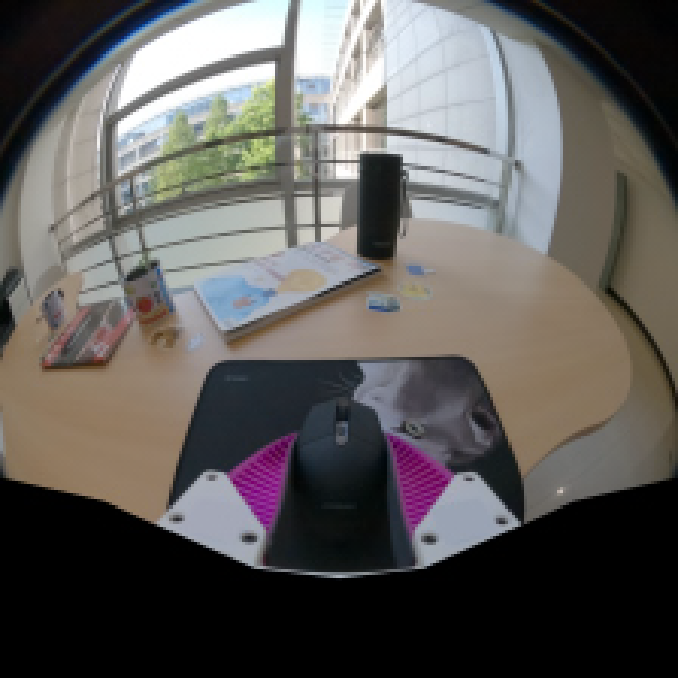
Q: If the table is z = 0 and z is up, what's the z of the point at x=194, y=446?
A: It's 0.0 centimeters up.
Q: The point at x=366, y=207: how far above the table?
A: It's 10.3 centimeters up.
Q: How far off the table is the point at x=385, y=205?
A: It's 11.2 centimeters up.
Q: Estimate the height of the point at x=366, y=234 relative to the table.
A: Its height is 5.0 centimeters.
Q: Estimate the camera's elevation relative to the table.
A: It's 20.4 centimeters up.
